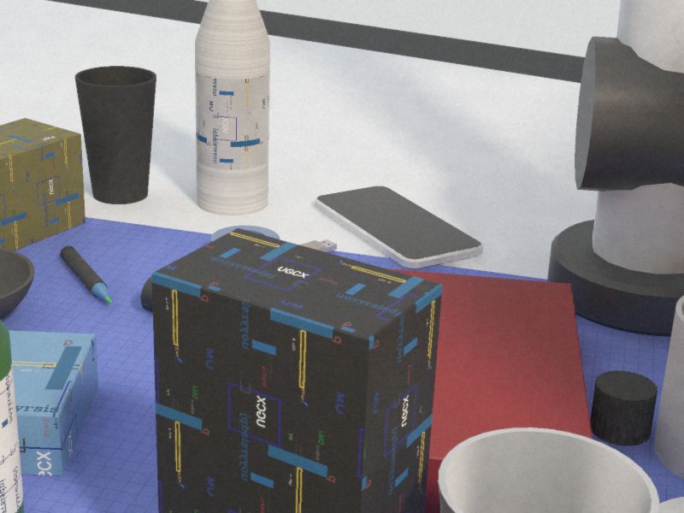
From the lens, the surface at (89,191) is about 102.3 cm away.
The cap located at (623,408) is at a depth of 67.4 cm.
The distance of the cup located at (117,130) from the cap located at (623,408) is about 48.5 cm.
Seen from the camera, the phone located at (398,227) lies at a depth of 95.3 cm.
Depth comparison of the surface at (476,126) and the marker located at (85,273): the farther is the surface at (476,126).
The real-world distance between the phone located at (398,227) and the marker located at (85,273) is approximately 25.3 cm.
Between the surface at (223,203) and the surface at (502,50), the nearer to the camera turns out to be the surface at (223,203).
